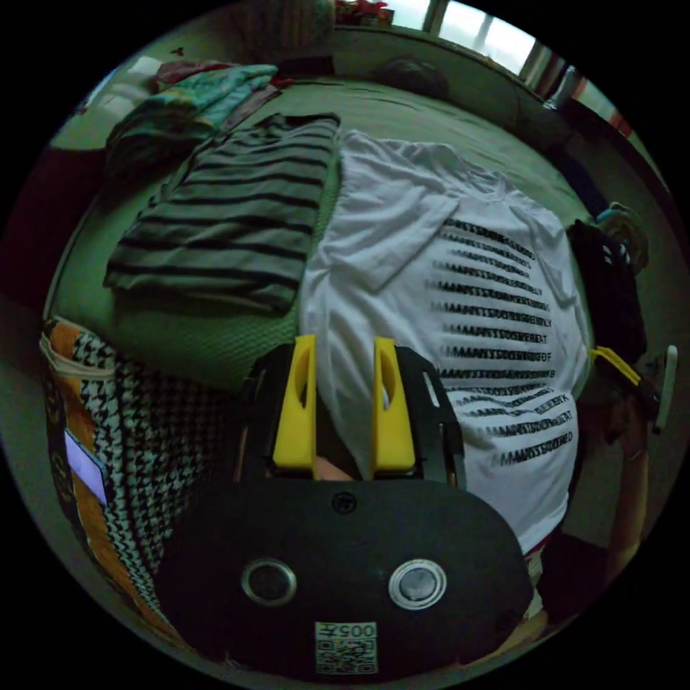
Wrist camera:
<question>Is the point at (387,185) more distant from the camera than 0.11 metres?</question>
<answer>yes</answer>
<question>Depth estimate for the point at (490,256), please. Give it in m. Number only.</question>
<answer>0.256</answer>
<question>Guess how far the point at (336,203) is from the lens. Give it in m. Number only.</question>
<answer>0.237</answer>
